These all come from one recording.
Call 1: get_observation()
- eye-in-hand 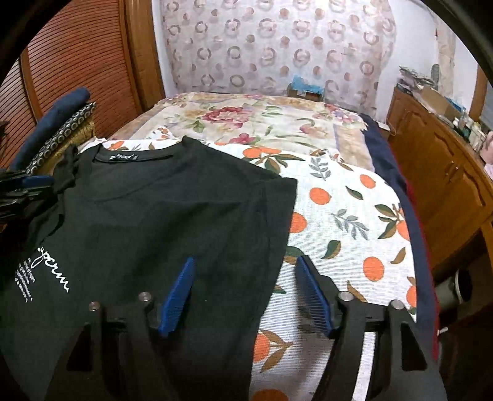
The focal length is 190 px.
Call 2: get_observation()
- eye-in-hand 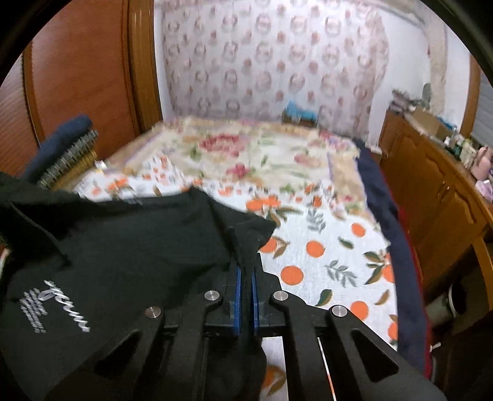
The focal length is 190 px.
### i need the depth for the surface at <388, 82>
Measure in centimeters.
I'd say 111.3cm.

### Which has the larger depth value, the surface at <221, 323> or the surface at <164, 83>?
My answer is the surface at <164, 83>.

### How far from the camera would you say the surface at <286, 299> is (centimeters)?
That's 7.3cm.

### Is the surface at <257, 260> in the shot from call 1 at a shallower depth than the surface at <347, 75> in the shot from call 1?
Yes

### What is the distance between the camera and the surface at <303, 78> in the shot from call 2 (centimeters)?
138.2cm or so.

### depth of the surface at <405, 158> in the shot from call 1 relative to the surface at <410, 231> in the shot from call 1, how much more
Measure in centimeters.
The surface at <405, 158> in the shot from call 1 sits 65.3cm further back.

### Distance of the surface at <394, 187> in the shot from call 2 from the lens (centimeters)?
About 123.5cm.

